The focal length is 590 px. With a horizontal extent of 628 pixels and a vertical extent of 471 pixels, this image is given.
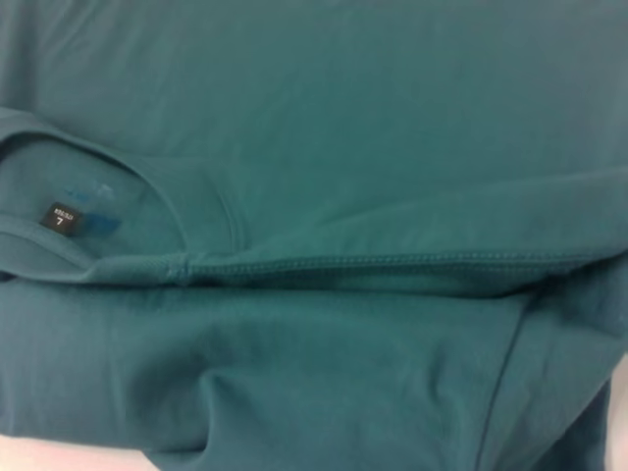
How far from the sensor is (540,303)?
0.237 m

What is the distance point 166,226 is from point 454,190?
0.459 ft

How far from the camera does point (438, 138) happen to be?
286 mm

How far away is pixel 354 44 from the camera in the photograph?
1.100 ft

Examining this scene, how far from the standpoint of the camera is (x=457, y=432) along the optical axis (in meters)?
0.210

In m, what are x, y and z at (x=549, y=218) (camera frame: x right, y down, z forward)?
(0.095, -0.008, 0.247)

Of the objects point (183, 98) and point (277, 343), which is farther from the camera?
point (183, 98)

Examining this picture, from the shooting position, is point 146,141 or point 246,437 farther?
point 146,141

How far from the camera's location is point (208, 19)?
37.9 centimetres

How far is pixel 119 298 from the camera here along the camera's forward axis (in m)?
0.272

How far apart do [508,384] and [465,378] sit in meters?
0.015

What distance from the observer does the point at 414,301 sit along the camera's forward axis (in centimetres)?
24.1

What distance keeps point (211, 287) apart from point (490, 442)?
133 millimetres

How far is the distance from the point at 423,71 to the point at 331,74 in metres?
0.050

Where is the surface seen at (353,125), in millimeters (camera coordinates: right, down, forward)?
(18, -58, 303)

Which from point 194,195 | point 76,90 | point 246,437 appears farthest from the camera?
point 76,90

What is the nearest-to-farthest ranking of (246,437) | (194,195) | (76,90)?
(246,437) < (194,195) < (76,90)

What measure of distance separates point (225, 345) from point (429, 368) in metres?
0.083

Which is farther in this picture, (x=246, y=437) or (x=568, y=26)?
(x=568, y=26)

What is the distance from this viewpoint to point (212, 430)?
230 mm

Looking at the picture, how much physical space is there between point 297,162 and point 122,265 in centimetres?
9.8

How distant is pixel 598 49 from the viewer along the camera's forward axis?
296 millimetres

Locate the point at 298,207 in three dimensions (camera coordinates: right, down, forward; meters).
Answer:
(-0.010, -0.015, 0.281)
